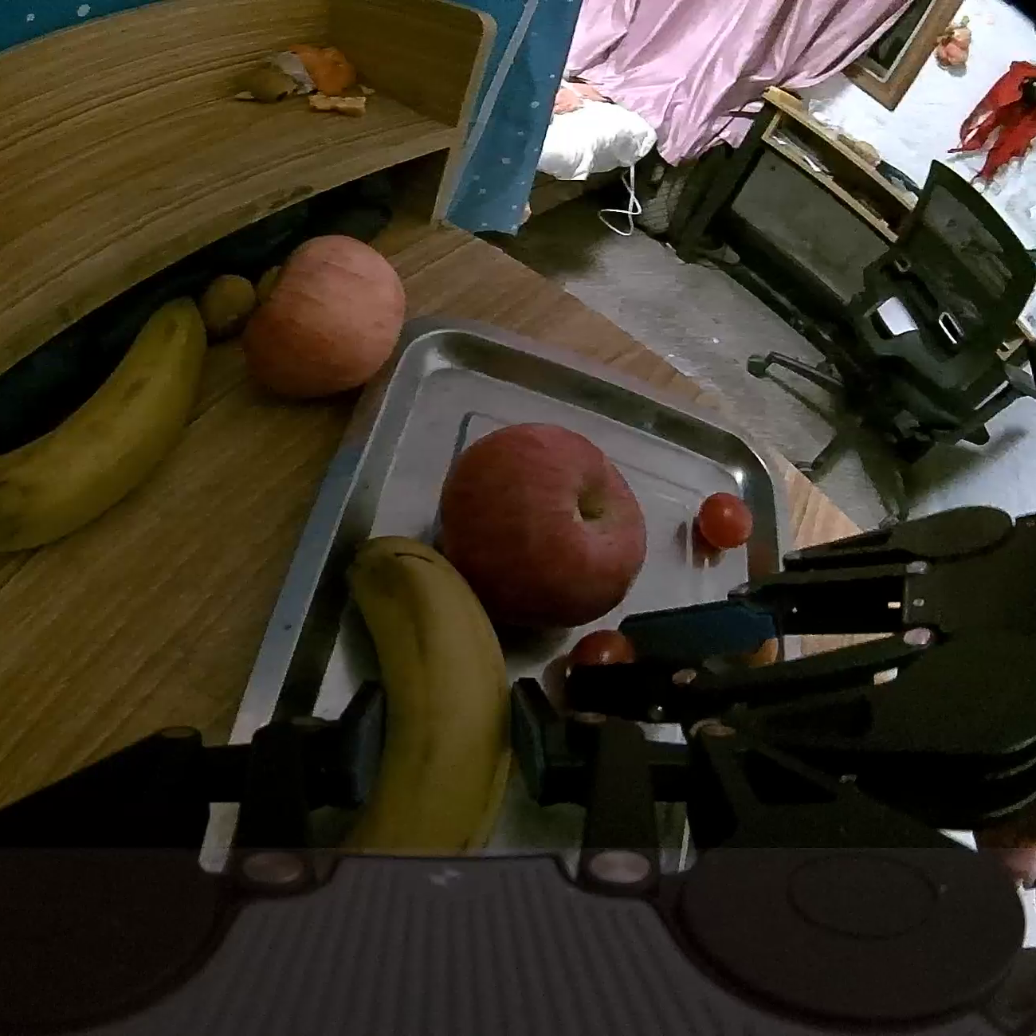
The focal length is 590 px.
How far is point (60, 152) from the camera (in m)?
0.177
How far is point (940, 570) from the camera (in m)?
0.121
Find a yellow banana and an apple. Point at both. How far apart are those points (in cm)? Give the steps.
Yellow banana: at (24, 498), depth ~ 15.9 cm
Apple: at (542, 523), depth ~ 17.0 cm
Offset in the image plane ~ 16.7 cm
Depth offset = 17.0 - 15.9 = 1.1 cm
Total distance = sqrt(offset in the image plane**2 + depth offset**2) = sqrt(16.7**2 + 1.1**2) = 16.7 cm
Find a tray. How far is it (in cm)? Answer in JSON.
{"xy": [457, 379], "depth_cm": 25.7}
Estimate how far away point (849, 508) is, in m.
1.416
